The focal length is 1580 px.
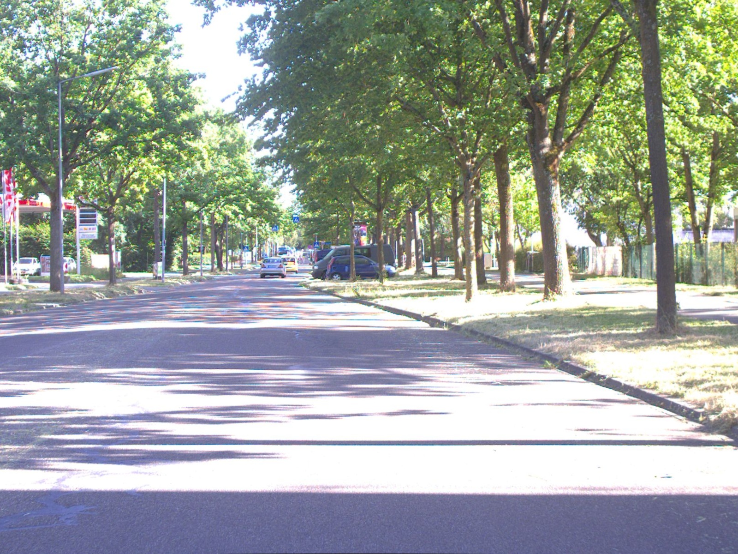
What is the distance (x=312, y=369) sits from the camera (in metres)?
20.4

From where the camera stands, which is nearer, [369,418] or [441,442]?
[441,442]

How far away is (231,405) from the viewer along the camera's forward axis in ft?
51.5

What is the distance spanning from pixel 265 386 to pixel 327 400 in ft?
5.76

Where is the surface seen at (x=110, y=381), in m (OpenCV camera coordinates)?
(-3.07, 1.22, 18.65)

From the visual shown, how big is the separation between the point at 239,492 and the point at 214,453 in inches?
75.2

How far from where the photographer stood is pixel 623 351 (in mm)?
21527

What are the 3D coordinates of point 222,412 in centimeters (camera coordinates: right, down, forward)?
(-140, 128, 1504)

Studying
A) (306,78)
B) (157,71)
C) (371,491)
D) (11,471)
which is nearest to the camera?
(371,491)

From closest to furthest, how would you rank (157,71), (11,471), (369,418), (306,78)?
(11,471)
(369,418)
(306,78)
(157,71)

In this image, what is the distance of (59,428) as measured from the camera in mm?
13513

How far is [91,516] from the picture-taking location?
29.6 ft

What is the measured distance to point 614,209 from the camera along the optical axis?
235 feet

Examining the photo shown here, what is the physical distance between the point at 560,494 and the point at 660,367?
31.0 ft

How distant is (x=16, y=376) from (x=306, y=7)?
66.3 feet

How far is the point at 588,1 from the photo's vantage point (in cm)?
3727

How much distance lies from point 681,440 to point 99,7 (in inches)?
2224

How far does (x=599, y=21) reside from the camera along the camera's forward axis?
3792 centimetres

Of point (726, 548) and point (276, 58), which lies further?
point (276, 58)

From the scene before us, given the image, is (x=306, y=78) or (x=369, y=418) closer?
(x=369, y=418)

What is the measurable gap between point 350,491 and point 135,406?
5.97 m

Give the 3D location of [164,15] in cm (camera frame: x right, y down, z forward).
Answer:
(-813, -1031, 6261)

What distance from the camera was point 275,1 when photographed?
122 ft
